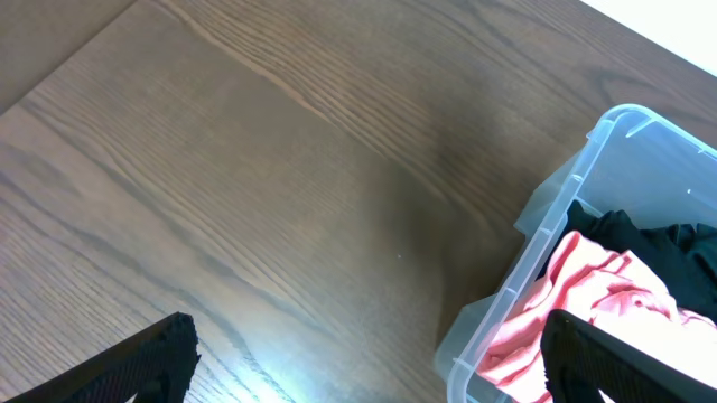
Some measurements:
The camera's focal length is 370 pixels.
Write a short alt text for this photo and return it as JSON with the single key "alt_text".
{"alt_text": "A clear plastic bin holding pink and black fabric on a brown wood-grain surface, with dark gripper fingers at the bottom edge."}
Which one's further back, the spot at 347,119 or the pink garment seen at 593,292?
Of the spot at 347,119 and the pink garment seen at 593,292, the more distant from the viewpoint is the spot at 347,119.
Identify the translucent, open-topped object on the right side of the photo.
It is a plastic storage bin.
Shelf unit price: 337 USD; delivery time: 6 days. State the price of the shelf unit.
The shelf unit costs 337 USD.
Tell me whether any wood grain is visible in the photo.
Yes, wood grain is visible across the brown surface.
